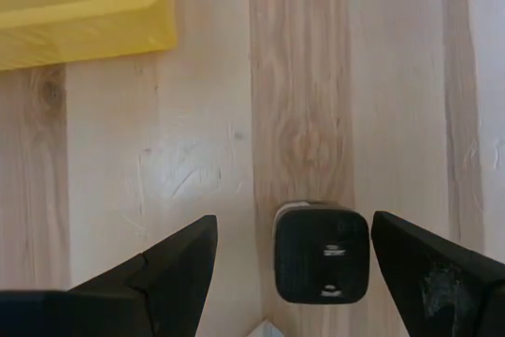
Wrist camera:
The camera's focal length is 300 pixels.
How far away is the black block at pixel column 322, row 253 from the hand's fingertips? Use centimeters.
1.3 centimeters
